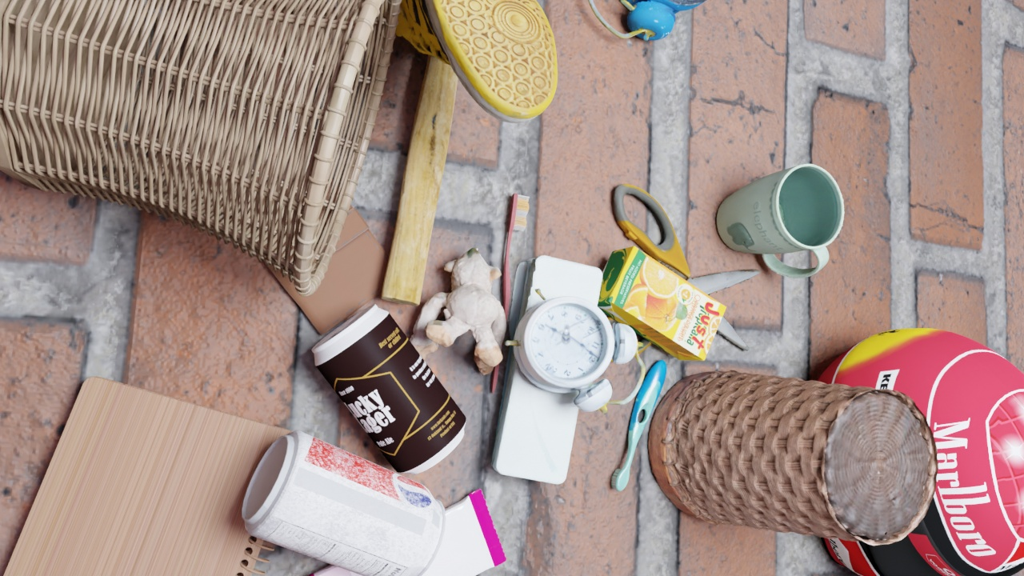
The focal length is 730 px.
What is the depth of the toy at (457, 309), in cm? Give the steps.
Edge pixels: (478, 251), (478, 370)
True size: about 10.3 cm
Size in the image = 370 - 251 = 119 px
Distance = focal length * true size / size in the image = 730 * 10.3 / 119 = 63.2 cm
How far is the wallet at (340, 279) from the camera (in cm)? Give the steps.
Edge pixels: (293, 302), (379, 242)
True size: about 8.7 cm
Size in the image = sqrt((379 - 293)^2 + (302 - 242)^2) = 105 px
Distance = focal length * true size / size in the image = 730 * 8.7 / 105 = 60.5 cm
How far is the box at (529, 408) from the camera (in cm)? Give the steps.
Edge pixels: (561, 259), (525, 479)
True size: about 20.1 cm
Size in the image = sqrt((561 - 525)^2 + (479 - 259)^2) = 223 px
Distance = focal length * true size / size in the image = 730 * 20.1 / 223 = 65.8 cm
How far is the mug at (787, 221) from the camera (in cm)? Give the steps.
Edge pixels: (715, 221), (843, 221)
True size: about 13.0 cm
Size in the image = 843 - 715 = 128 px
Distance = focal length * true size / size in the image = 730 * 13.0 / 128 = 74.1 cm
